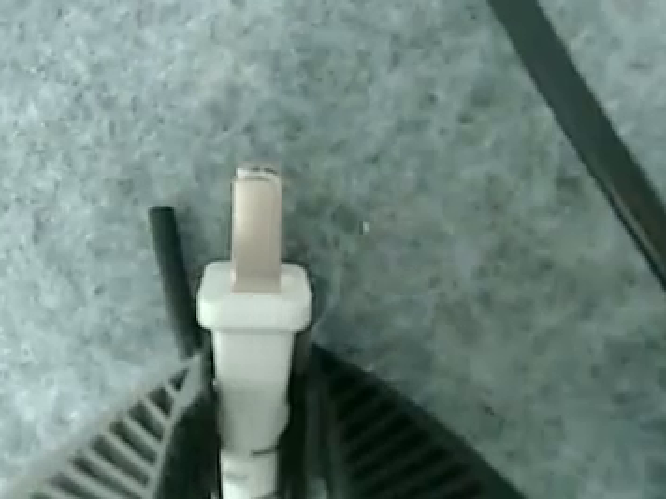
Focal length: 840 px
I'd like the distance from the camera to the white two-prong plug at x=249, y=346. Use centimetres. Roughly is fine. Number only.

11

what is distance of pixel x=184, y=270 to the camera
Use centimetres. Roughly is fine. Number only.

13

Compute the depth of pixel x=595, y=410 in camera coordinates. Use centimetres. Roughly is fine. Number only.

12

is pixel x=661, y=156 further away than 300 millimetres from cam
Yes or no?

no

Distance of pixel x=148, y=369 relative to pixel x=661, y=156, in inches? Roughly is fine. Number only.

3

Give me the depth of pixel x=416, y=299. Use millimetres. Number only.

124

